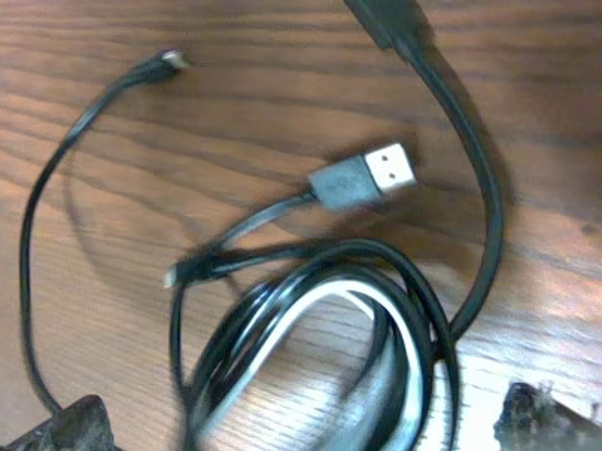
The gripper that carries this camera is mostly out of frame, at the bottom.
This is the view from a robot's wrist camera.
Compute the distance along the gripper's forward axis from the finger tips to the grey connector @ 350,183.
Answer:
about 8.5 centimeters
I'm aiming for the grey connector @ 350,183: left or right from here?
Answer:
right
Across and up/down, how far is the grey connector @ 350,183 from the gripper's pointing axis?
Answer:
1.9 centimeters right / 2.9 centimeters up
